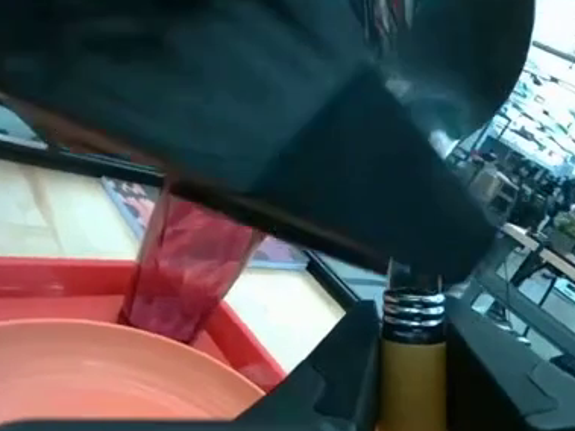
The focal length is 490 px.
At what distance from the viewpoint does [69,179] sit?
53.3 centimetres

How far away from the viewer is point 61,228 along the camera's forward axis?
17.62 inches

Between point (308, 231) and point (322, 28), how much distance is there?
0.03 metres

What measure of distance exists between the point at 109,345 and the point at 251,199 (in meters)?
0.26

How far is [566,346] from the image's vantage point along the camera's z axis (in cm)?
227.9

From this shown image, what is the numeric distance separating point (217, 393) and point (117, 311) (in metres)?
0.11

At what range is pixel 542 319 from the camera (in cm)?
241.8

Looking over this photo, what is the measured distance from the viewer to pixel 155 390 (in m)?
0.31

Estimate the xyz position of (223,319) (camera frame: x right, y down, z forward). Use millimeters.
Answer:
(-50, 84, 401)

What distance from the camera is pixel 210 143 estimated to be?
6.8 cm

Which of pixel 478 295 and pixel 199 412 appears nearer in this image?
pixel 199 412

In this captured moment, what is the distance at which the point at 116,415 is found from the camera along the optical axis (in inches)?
11.24

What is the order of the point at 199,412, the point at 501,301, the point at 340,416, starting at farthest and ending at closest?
the point at 501,301, the point at 199,412, the point at 340,416

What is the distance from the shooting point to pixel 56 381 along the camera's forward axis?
0.28 metres

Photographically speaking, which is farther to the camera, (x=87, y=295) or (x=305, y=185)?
(x=87, y=295)

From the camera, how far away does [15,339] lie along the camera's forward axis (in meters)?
0.27

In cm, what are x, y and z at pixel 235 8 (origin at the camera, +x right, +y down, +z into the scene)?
(-0.7, -2.8, 6.8)

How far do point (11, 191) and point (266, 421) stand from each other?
473 mm

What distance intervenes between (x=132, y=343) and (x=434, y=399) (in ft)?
0.84

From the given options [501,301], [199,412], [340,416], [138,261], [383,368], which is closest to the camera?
[340,416]

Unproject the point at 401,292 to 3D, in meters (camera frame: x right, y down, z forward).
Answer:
(0.020, 0.014, 0.085)

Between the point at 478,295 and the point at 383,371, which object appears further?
the point at 478,295
